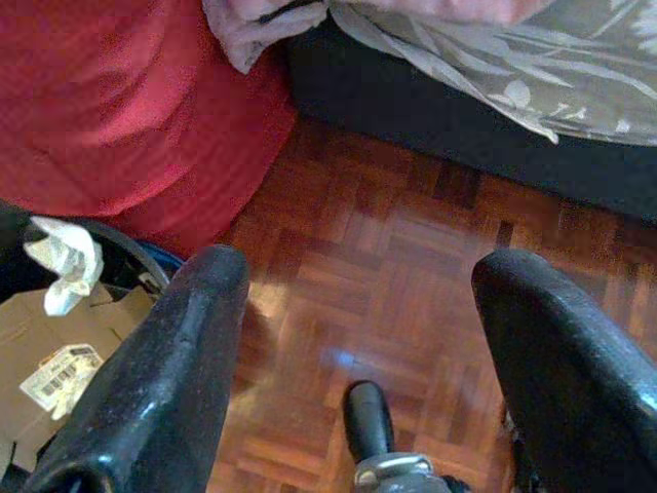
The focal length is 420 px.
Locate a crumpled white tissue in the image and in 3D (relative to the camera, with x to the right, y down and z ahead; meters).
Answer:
[63, 263], at (-0.250, 0.018, 0.387)

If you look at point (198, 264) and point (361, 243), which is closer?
point (198, 264)

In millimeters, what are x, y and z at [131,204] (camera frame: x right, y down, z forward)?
(-205, -41, 428)

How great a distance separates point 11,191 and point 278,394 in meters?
0.467

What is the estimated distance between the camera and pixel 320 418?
2.158ft

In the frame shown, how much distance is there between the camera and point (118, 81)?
0.312 m

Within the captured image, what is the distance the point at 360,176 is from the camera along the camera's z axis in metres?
0.737

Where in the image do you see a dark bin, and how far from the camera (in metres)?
(128, 265), 0.448 metres

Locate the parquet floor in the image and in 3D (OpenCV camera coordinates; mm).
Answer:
(412, 236), at (141, -14, 717)

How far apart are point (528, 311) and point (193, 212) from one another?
0.514 metres

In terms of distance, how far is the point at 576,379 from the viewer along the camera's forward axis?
63mm

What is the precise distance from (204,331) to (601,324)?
0.064m

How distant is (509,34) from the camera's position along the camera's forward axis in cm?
40.5

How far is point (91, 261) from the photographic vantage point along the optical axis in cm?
38.5

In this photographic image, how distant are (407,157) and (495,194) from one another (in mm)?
169

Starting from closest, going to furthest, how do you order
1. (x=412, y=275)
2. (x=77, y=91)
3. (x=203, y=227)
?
(x=77, y=91) < (x=203, y=227) < (x=412, y=275)

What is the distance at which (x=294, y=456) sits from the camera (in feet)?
2.118

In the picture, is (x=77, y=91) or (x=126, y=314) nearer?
(x=77, y=91)

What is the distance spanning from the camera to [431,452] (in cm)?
64.4

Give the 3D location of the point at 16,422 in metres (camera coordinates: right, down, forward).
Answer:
(-0.334, 0.190, 0.442)
